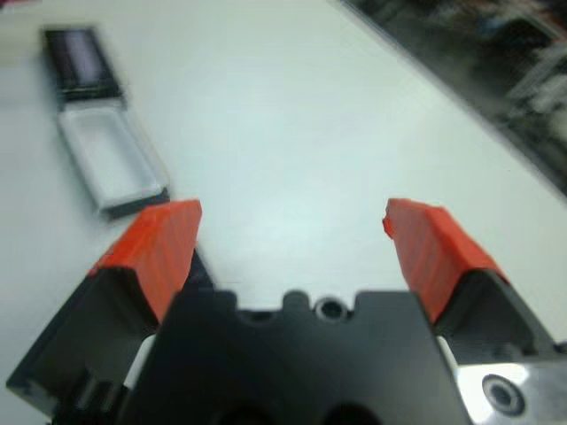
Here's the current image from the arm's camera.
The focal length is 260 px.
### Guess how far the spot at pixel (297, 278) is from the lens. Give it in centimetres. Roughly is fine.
21 cm

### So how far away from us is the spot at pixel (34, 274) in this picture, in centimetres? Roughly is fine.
16 cm

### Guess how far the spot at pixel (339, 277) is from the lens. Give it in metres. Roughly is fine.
0.22 m

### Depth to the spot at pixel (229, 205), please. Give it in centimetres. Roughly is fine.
23 cm

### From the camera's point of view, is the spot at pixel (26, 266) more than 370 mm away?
No

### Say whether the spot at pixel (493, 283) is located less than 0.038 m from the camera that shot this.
No

